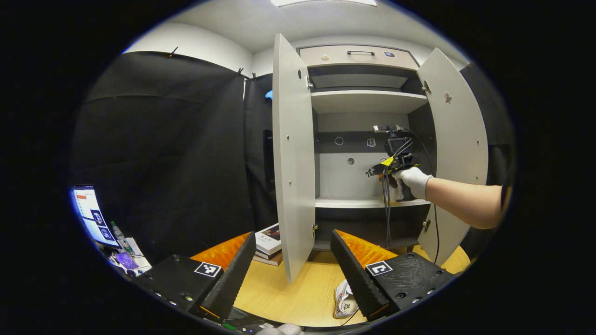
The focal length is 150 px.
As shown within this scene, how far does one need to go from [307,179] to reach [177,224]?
2.403ft

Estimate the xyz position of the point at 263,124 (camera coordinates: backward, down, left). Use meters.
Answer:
(-1.005, -0.380, 0.238)

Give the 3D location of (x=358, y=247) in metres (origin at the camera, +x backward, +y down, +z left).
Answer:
(-0.103, 0.074, -0.052)

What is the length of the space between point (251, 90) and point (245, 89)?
6.4 cm

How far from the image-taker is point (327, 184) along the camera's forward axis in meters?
0.714

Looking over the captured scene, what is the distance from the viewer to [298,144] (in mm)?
315

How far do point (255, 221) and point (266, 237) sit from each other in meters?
0.511

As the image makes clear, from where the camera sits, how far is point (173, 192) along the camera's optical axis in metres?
0.550

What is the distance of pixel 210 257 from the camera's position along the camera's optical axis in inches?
3.25

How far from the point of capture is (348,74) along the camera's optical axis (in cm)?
47.4

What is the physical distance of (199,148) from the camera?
684 millimetres

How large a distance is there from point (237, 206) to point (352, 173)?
2.507ft

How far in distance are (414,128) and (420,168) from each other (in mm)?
215

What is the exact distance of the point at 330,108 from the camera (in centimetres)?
57.7

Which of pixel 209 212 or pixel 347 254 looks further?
pixel 209 212

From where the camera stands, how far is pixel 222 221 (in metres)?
0.807

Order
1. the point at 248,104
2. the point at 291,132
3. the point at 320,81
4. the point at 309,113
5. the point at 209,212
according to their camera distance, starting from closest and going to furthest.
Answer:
the point at 291,132, the point at 309,113, the point at 320,81, the point at 209,212, the point at 248,104

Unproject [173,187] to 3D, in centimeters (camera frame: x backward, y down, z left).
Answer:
(-54.9, 9.5, 61.5)

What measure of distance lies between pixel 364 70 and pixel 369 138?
36.1 cm

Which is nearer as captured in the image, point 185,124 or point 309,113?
point 309,113

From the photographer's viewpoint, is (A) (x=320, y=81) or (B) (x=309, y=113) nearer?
(B) (x=309, y=113)

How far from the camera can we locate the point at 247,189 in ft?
3.359

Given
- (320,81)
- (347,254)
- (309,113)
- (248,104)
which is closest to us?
(347,254)
